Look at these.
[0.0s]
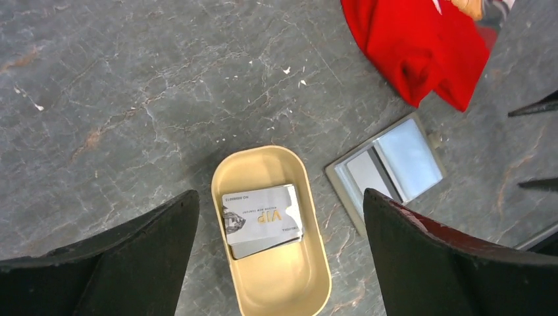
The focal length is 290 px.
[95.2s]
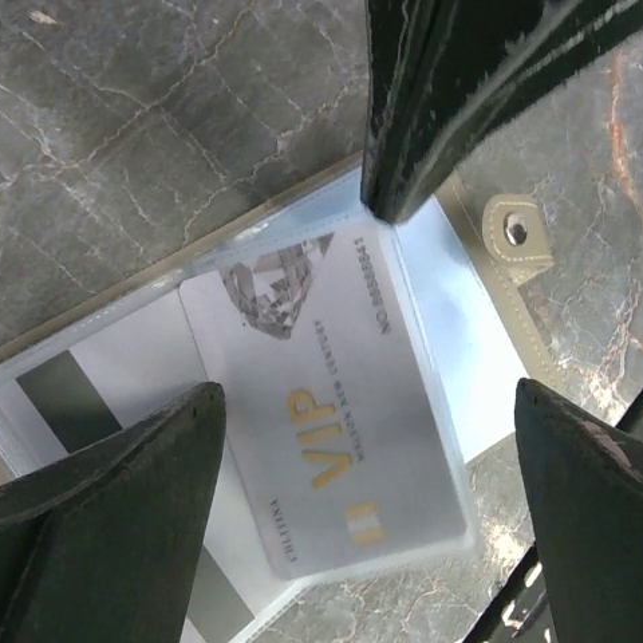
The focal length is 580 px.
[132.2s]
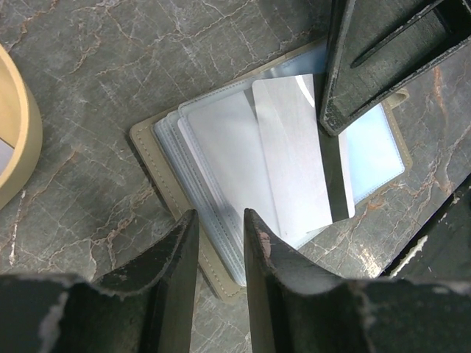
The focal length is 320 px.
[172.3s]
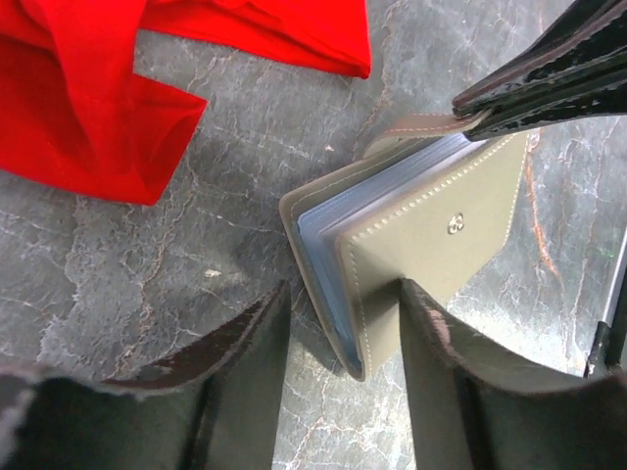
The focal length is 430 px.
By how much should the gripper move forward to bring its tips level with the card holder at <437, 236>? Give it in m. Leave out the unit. 0.017
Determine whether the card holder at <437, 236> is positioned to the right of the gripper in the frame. yes
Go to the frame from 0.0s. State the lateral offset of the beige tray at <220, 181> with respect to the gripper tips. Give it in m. left: 0.068
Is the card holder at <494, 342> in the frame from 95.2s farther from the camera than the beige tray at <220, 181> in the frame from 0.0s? no
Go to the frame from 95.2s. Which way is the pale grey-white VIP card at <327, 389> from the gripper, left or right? left
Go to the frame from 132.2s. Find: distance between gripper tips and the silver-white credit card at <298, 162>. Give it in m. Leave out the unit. 0.054
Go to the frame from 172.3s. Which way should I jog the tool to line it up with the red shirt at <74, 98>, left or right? left
